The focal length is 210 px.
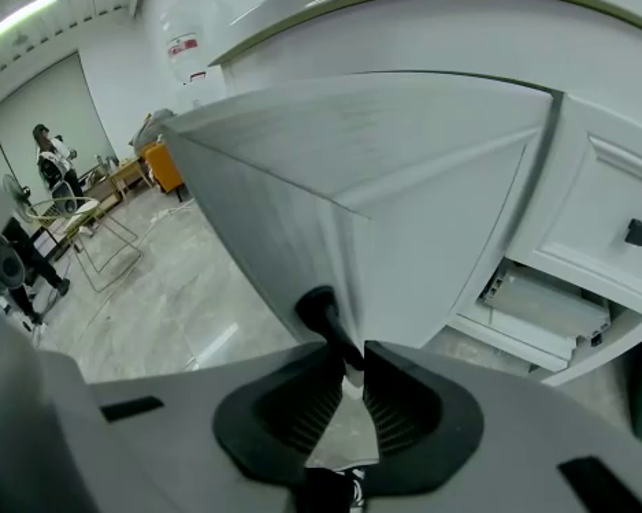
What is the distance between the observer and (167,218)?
5.153ft

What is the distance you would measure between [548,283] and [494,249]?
145 mm

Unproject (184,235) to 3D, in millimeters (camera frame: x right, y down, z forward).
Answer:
(-924, -127, 1304)

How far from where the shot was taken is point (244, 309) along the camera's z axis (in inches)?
31.76

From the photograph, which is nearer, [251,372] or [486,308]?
[251,372]

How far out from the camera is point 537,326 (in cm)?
27.9

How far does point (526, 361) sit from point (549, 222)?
22.35 inches

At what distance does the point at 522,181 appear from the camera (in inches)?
6.08

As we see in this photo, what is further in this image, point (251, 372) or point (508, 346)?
point (508, 346)

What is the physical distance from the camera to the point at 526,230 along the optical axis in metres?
0.18

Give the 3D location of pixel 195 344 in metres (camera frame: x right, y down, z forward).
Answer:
(-0.495, 0.338, 0.739)

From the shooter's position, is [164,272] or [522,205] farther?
[164,272]

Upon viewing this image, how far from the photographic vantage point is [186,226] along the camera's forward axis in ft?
4.55

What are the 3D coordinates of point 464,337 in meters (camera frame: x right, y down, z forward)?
(0.434, 0.260, 0.525)

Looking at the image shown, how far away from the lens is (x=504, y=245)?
219 millimetres

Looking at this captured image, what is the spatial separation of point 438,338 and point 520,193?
52.5 cm

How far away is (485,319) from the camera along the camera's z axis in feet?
1.19

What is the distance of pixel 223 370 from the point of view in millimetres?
78

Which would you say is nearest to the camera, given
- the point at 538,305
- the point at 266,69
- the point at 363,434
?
the point at 538,305

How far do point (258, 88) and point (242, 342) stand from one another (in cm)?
75.1

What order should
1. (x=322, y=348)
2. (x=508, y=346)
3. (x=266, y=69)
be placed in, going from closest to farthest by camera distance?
(x=322, y=348) < (x=266, y=69) < (x=508, y=346)

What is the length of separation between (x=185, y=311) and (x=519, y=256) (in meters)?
1.12

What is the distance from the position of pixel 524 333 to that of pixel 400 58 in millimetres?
558
